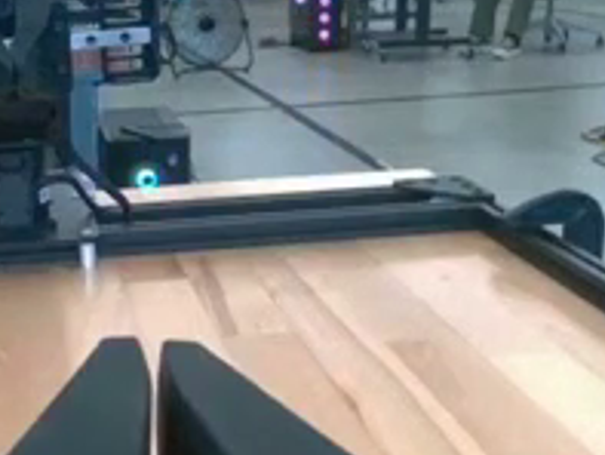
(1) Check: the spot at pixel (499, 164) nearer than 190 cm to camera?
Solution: No.
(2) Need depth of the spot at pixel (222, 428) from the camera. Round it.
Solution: Approx. 8 cm.
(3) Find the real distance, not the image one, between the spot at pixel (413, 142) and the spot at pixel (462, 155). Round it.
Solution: Approx. 17 cm.
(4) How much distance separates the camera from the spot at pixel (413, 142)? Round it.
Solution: Approx. 335 cm.
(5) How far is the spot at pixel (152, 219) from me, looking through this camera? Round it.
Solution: Approx. 72 cm.
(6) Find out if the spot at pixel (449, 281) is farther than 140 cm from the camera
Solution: No.
